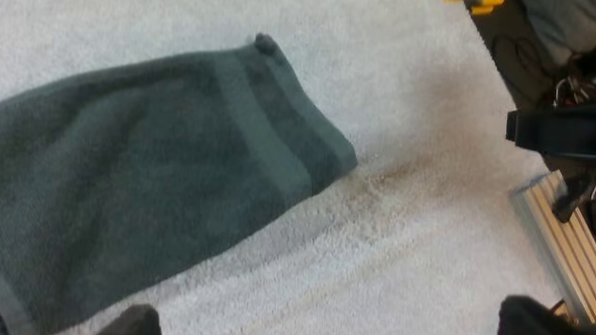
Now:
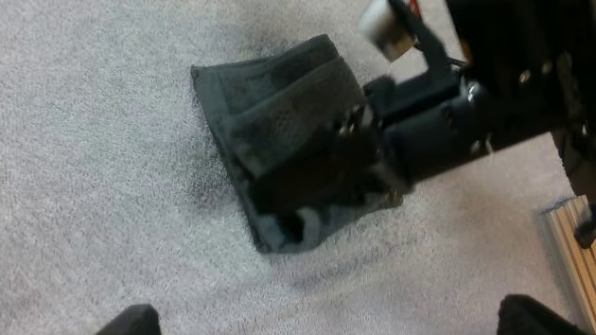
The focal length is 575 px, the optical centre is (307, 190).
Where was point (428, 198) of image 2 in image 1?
[402, 189]
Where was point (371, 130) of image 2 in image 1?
moved
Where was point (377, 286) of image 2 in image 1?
[361, 282]
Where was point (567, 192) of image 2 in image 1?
[540, 169]
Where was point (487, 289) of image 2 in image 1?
[471, 273]
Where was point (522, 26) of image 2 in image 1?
moved
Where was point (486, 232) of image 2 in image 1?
[464, 217]
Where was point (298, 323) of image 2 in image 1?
[285, 327]
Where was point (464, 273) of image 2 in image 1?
[446, 260]
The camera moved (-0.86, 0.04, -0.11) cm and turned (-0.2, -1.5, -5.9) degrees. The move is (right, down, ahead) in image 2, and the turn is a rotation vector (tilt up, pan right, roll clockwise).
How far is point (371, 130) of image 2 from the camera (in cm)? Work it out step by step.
Match in image 1: it moved, so can't triangulate
Depth by eye ≈ 31.6 cm
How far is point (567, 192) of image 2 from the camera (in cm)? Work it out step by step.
Match in image 1: (540, 169)
Lens distortion: small
With the camera's turn undone = (540, 169) rotated by (0.2, 1.5, 5.9) degrees = (559, 192)
Shift in x = 559 − 567 = -8 px, too small to triangulate
Depth by eye ≈ 67.0 cm
